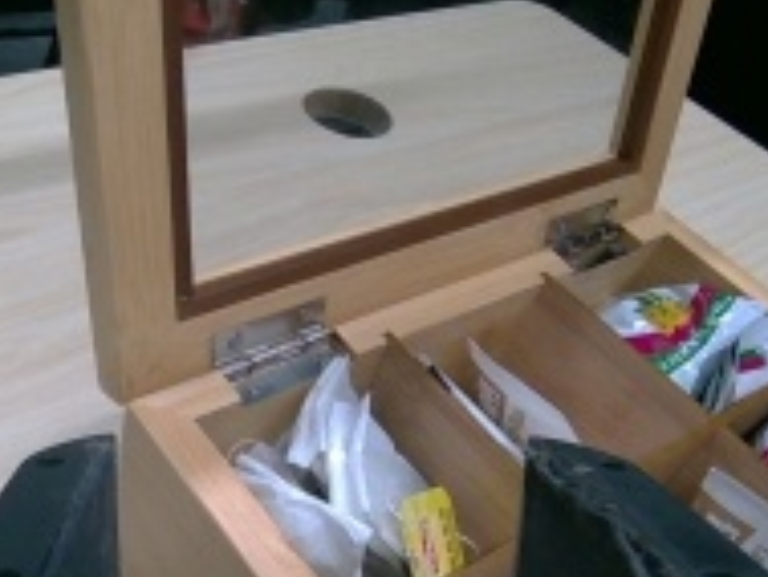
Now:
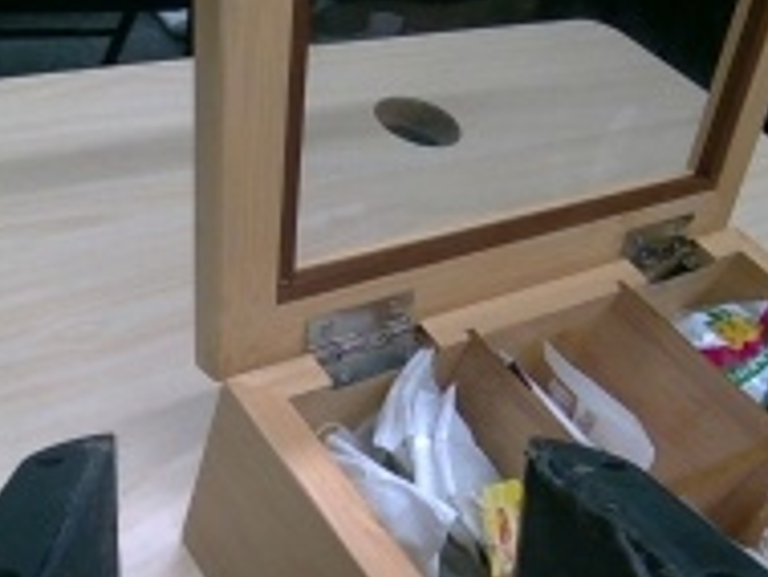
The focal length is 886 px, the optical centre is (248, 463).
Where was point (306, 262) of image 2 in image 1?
[207, 274]
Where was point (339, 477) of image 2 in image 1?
[248, 500]
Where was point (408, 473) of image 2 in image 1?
[323, 489]
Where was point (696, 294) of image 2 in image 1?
[624, 281]
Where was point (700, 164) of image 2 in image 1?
[622, 146]
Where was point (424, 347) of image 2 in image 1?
[339, 355]
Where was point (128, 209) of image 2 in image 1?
[47, 220]
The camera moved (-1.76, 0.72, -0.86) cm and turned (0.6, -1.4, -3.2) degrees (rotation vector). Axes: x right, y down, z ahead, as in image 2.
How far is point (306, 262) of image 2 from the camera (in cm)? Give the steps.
In image 1: (207, 274)
Lens distortion: small
With the camera's turn undone = (207, 274) rotated by (-0.6, 1.4, 3.2) degrees = (239, 282)
Disparity in x = 239 - 306 = -67 px
Pixels from centre = 239 - 248 = -9 px
Depth = (focal length * move right - pixels from centre * move ahead) / disparity = (886 * (-1.76) - (-9) * (-0.86)) / (-67) = (-1559.36 - 7.74) / (-67) = -1567.1 / (-67) = 23.4 cm
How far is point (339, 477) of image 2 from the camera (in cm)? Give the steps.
In image 1: (248, 500)
Lens distortion: small
With the camera's turn undone = (248, 500) rotated by (-0.6, 1.4, 3.2) degrees = (267, 510)
Disparity in x = 267 - 339 = -72 px
Pixels from centre = 267 - 248 = 19 px
Depth = (focal length * move right - pixels from centre * move ahead) / disparity = (886 * (-1.76) - 19 * (-0.86)) / (-72) = (-1559.36 - (-16.34)) / (-72) = -1543.02 / (-72) = 21.4 cm
